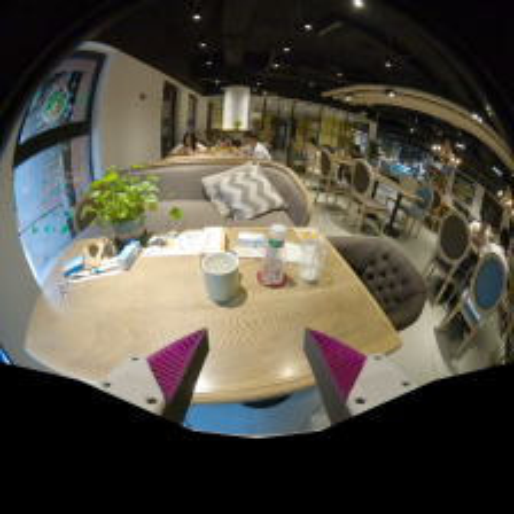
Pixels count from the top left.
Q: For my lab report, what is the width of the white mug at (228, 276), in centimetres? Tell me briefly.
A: For the white mug at (228, 276), the width is 7.2cm.
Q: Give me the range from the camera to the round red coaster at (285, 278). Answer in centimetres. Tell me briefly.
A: Along the camera's viewing axis, the round red coaster at (285, 278) is 57.6cm out.
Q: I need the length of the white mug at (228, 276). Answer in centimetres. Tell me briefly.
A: Measured end to end, the white mug at (228, 276) is approximately 11.8cm.
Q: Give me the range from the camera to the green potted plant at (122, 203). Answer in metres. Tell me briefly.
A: The depth of the green potted plant at (122, 203) is 0.526m.
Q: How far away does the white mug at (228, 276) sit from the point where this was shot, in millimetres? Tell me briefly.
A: The z-distance from the camera to the white mug at (228, 276) is 437mm.
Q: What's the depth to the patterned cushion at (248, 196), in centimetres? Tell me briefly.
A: The camera sees the patterned cushion at (248, 196) at a depth of 134.9cm.
